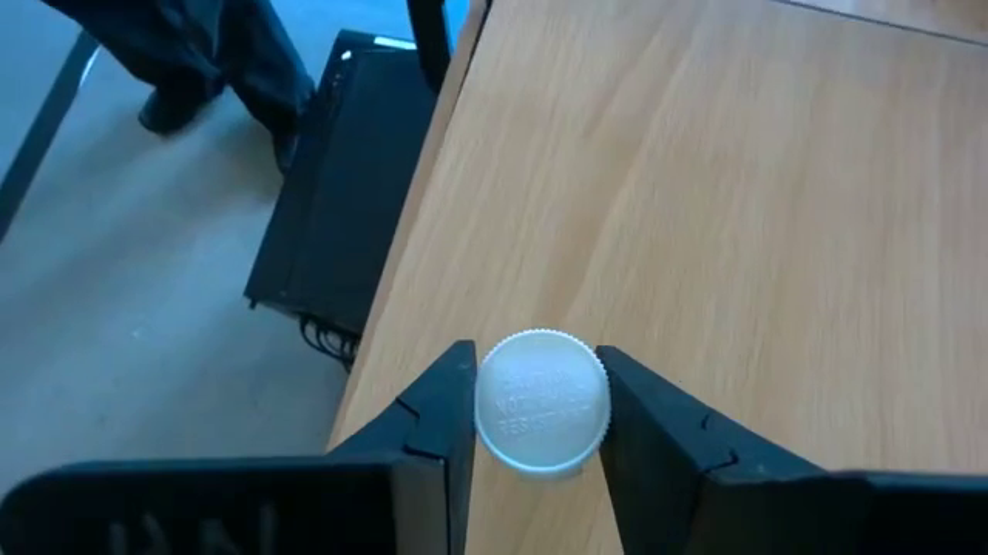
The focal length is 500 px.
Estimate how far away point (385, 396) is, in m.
0.16
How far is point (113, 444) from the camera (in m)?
1.03
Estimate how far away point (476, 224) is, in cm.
17.7
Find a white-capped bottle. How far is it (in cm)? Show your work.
Position in the image: (541, 400)
Edge pixels: (542, 329), (542, 475)
Size in the image = 475 - 329 = 146 px
Real size ≈ 2.8 cm
Distance from the camera = focal length · real size / size in the image = 500 · 2.8 / 146 = 9.6 cm
